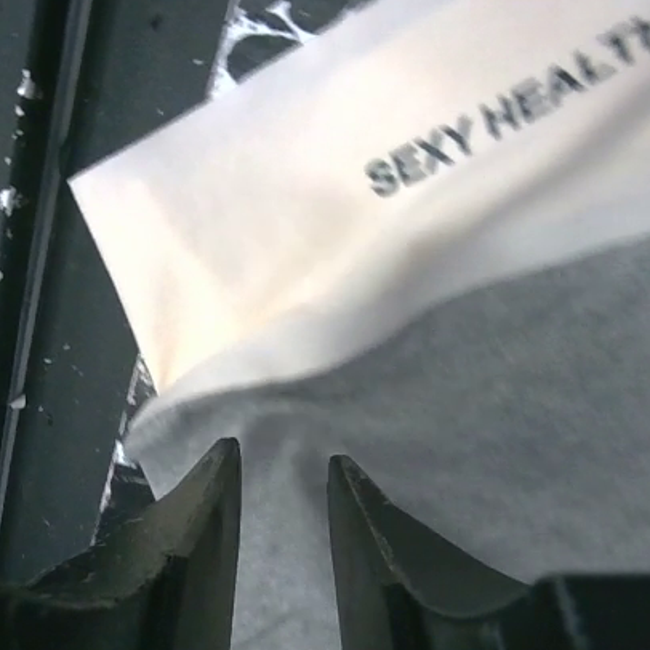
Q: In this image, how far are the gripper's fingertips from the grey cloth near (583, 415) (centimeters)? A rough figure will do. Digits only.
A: 7
